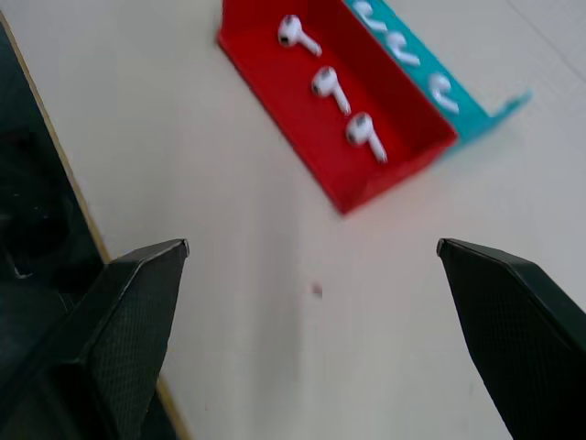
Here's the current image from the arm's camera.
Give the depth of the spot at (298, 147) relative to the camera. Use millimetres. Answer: 225 millimetres.
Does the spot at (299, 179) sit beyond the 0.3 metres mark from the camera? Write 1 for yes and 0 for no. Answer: 0
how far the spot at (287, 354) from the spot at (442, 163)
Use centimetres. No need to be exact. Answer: 16 centimetres.
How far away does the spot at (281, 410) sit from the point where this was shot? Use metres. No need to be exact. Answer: 0.16 metres.
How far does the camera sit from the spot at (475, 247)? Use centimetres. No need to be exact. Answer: 9 centimetres.
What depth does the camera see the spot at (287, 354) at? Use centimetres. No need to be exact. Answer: 17 centimetres.
